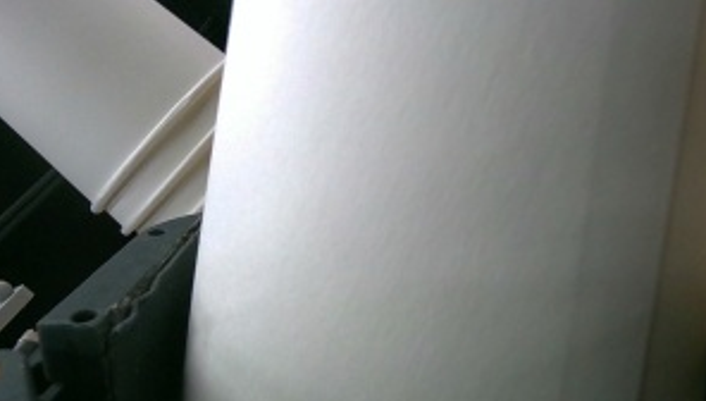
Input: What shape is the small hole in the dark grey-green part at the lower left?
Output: The hole is round.
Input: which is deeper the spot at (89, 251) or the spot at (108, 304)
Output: The spot at (89, 251)
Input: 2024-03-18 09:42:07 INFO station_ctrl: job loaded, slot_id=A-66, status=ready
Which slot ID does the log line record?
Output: The log line records slot ID A-66.
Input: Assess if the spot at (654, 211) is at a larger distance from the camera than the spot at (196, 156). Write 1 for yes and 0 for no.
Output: 0
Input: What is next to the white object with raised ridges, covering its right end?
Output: A large, smooth, pale surface is next to it and covers its right end.
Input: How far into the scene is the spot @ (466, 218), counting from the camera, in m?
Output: 0.051 meters
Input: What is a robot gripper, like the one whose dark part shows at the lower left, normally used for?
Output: It is normally used for grasping and holding objects.
